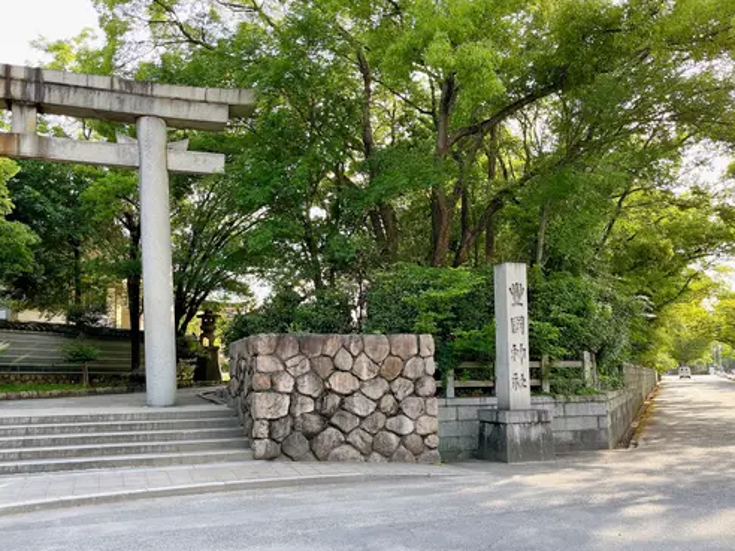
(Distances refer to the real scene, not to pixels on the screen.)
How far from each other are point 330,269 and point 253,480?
747 cm

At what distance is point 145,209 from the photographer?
12.8 meters

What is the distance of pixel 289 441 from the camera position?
384 inches

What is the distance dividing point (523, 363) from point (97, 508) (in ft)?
23.2

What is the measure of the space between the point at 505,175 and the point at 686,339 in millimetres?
52614

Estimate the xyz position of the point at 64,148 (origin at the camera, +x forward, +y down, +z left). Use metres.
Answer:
(12.30, -2.43, 5.80)

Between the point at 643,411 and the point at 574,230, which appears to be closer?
the point at 574,230

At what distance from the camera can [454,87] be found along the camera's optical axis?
44.0ft

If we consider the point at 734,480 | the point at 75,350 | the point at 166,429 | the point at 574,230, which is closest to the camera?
the point at 734,480

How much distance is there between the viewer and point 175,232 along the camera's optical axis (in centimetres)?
2336

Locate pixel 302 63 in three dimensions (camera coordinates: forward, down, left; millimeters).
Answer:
(13894, -4592, 1407)

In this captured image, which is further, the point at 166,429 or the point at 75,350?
the point at 75,350

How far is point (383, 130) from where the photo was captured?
19.5 metres

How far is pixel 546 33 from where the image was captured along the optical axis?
13.7 metres

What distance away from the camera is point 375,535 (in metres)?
5.68

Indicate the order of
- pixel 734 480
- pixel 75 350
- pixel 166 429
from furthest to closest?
pixel 75 350 → pixel 166 429 → pixel 734 480

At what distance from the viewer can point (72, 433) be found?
9.95m

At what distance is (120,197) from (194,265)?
11.8 ft

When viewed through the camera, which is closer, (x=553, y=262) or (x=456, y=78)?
(x=456, y=78)

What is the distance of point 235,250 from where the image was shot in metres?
16.4

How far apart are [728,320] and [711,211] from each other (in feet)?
89.9

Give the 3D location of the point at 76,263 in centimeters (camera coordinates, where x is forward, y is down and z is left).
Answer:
(2322, -43, 1052)

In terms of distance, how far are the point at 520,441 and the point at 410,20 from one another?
26.0ft
